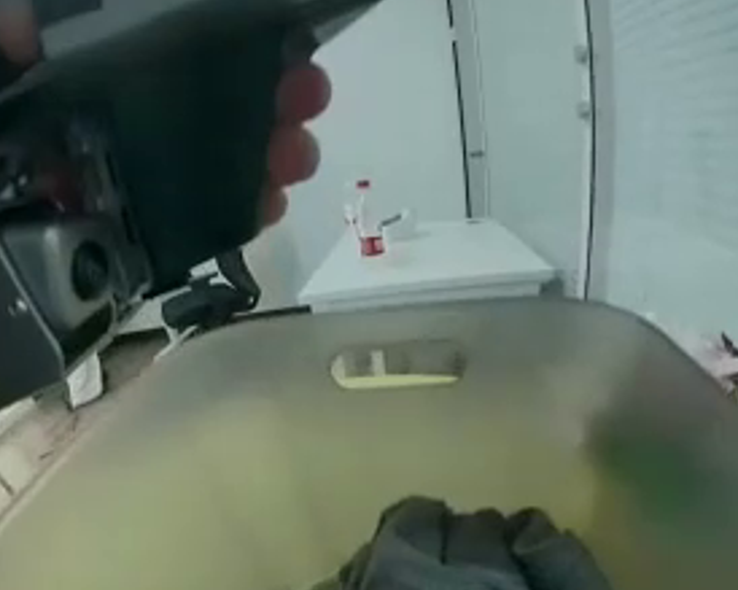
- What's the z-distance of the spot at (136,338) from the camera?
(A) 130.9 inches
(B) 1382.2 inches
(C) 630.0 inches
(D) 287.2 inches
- A
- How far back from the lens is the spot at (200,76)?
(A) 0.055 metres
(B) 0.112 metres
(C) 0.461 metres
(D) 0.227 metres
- B
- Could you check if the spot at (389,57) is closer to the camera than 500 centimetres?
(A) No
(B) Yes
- B
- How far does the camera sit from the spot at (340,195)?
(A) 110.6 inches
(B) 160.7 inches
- A
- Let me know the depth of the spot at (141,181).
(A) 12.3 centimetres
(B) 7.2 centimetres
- A
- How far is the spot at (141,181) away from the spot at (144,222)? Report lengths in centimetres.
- 1.4 centimetres.
